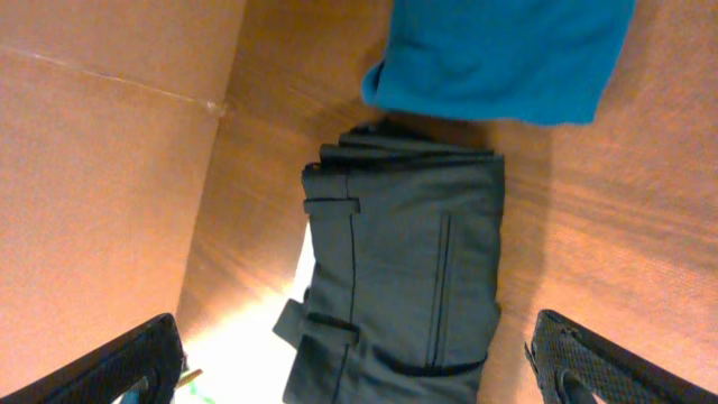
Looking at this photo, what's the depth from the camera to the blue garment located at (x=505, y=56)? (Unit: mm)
approx. 282 mm
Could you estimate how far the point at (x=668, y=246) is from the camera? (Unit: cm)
approx. 25.8 cm
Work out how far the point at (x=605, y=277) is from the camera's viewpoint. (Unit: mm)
approx. 277 mm
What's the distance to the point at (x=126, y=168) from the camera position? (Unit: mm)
approx. 453 mm
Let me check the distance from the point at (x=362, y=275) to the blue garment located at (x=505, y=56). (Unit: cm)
approx. 21.5 cm
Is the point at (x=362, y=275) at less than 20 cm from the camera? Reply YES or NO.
NO
